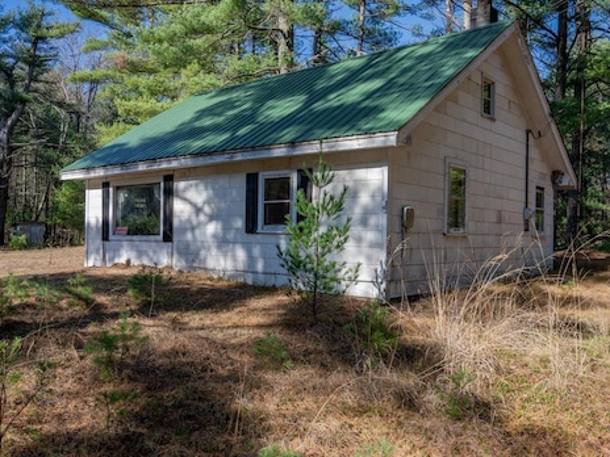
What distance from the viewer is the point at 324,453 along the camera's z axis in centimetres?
330

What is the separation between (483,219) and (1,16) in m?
24.4

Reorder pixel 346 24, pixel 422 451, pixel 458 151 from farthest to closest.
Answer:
pixel 346 24 → pixel 458 151 → pixel 422 451

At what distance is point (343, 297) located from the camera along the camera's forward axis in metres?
7.53

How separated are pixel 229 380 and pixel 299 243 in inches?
65.1

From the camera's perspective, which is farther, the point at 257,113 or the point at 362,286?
the point at 257,113

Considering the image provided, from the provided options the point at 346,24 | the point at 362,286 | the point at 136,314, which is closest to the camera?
the point at 136,314

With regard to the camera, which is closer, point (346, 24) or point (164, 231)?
point (164, 231)

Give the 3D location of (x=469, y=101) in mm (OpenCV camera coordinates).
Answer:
(3049, -2341, 9338)

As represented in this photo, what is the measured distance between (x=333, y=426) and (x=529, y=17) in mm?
16891

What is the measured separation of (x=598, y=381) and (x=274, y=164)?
5.94 m

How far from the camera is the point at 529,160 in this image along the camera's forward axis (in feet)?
38.3

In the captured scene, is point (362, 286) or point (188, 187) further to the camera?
point (188, 187)

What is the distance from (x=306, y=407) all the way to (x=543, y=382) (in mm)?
2040

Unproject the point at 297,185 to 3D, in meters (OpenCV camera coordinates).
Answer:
(-0.11, -0.70, 8.35)

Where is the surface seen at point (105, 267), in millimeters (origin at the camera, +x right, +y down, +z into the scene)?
(-4559, 889, 11808)

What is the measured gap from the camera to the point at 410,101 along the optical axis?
766 centimetres

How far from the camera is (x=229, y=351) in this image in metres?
4.99

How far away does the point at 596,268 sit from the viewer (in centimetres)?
1294

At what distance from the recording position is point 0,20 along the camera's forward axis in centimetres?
2390

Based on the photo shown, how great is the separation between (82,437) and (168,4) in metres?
18.4

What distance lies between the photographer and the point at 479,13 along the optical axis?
10876mm

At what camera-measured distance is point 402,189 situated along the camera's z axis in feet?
25.3
